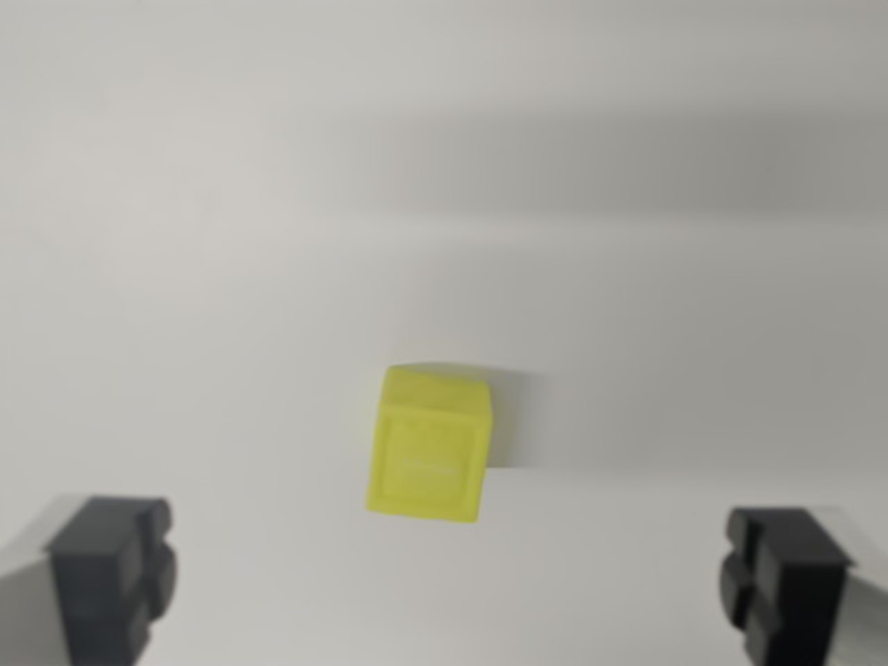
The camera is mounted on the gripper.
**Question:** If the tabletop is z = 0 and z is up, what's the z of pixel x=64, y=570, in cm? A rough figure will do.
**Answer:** 27 centimetres

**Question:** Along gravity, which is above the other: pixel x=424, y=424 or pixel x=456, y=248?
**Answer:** pixel x=424, y=424

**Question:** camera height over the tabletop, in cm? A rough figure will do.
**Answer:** 35 centimetres

